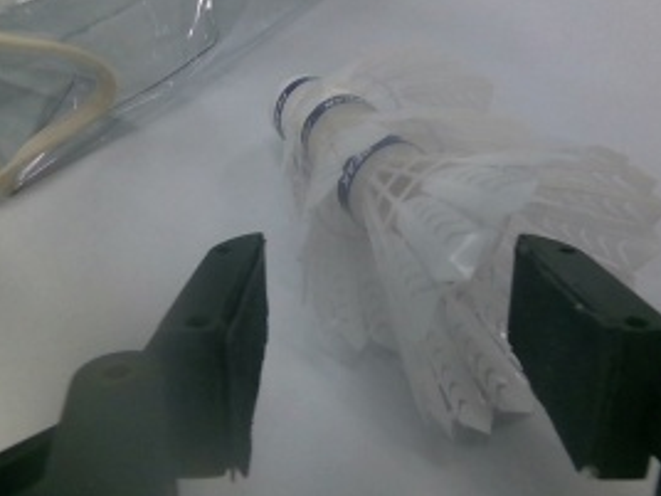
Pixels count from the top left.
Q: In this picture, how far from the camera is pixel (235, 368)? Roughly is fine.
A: around 0.07 m
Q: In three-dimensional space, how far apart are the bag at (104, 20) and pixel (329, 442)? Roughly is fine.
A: around 0.28 m
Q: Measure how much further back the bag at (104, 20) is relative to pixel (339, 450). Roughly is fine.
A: around 0.18 m
